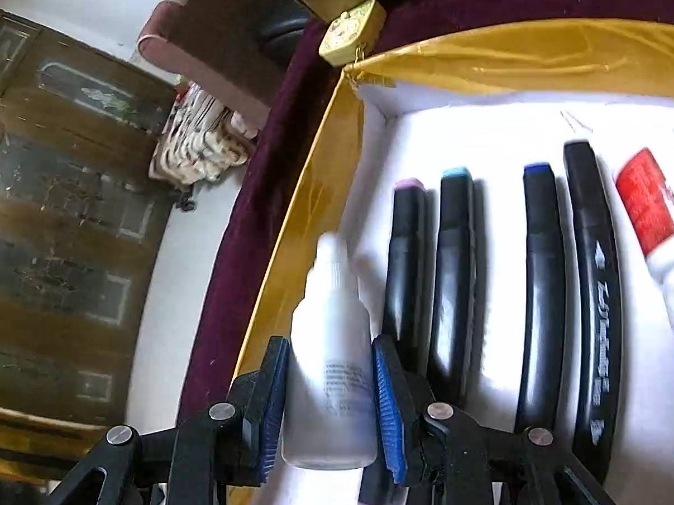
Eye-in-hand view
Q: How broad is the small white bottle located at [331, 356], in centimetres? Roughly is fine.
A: Just about 3 centimetres.
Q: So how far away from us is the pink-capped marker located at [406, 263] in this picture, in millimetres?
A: Roughly 137 millimetres.
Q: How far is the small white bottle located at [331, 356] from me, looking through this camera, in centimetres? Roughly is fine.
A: Its depth is about 10 centimetres.
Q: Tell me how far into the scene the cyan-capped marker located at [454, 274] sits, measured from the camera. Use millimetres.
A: About 122 millimetres.
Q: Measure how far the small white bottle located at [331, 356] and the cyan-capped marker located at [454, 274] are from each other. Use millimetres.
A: They're about 56 millimetres apart.
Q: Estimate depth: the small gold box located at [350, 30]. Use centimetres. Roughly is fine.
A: 22 centimetres, roughly.
